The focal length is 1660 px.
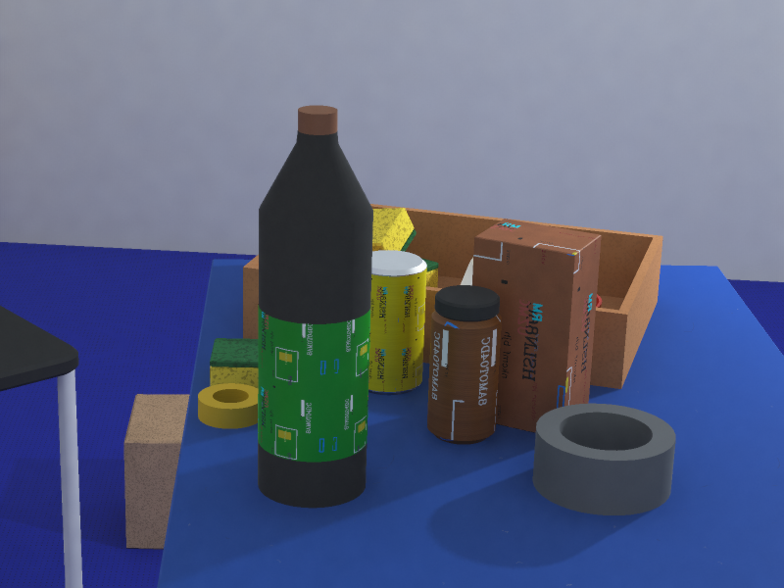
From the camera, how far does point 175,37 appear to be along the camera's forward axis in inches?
171.99

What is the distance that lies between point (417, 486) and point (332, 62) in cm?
311.0

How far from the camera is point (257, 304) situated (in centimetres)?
163.9

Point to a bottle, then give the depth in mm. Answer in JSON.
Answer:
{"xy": [314, 322], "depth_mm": 1257}

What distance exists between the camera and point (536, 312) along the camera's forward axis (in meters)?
1.423

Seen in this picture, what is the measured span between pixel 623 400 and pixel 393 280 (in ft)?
0.804

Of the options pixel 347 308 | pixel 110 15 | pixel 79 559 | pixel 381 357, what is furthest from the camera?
pixel 110 15

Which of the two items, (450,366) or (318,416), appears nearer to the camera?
(318,416)

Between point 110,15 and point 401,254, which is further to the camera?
point 110,15

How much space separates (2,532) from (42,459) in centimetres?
31.2

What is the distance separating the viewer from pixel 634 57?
4.300 m

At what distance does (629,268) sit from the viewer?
5.852 feet

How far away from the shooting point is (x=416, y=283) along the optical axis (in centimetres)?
150.0

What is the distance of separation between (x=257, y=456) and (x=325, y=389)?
0.149m

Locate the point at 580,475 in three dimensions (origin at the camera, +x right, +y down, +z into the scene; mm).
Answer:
(149, 143, 1307)

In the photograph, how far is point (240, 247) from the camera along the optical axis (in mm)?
4549

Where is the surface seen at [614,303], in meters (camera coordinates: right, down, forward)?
(0.240, 0.010, 1.780)

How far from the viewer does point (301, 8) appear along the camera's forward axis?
431.9 centimetres
